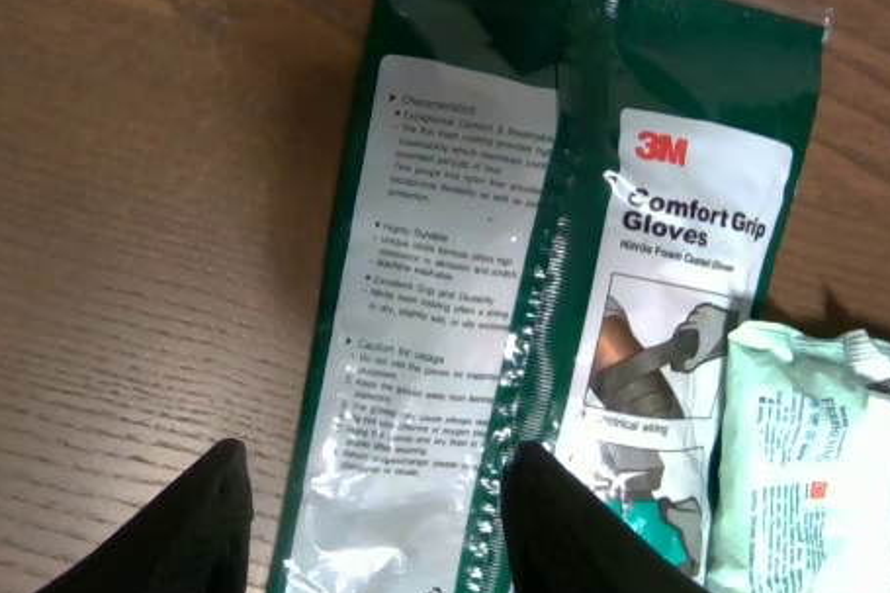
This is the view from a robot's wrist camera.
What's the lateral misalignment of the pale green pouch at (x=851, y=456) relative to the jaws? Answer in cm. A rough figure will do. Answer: Probably 14 cm to the right.
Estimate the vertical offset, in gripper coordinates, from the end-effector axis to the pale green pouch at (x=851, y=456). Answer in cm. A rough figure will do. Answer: You'd move 6 cm down.
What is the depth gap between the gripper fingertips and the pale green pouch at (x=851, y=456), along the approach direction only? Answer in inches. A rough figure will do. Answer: The pale green pouch at (x=851, y=456): 3 in.
